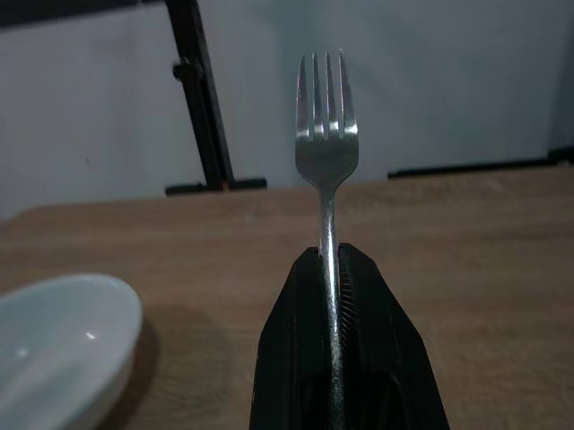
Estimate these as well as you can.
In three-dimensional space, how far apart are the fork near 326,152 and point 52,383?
9.1 inches
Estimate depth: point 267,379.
2.5 inches
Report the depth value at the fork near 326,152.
4.8 inches
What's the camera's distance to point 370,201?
16.1 inches
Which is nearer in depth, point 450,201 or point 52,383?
Point 52,383
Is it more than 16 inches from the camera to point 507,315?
No
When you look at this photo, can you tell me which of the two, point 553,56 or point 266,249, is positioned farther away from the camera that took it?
Point 553,56
